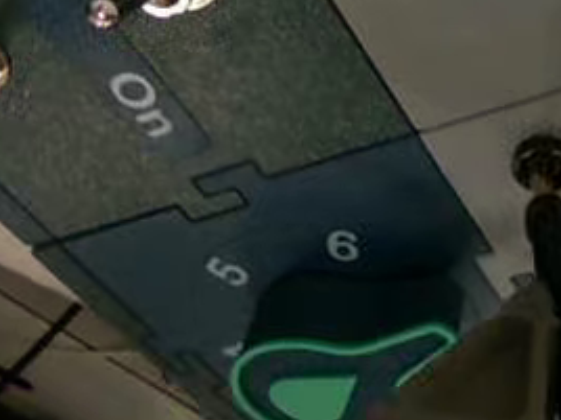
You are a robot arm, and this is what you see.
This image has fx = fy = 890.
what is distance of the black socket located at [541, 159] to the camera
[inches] 7 inches
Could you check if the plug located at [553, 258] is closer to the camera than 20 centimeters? yes
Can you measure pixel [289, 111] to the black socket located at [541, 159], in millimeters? 51 millimeters
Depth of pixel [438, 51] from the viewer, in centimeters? 16 centimeters
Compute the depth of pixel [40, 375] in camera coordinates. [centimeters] 58 centimeters
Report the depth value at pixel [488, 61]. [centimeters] 16 centimeters
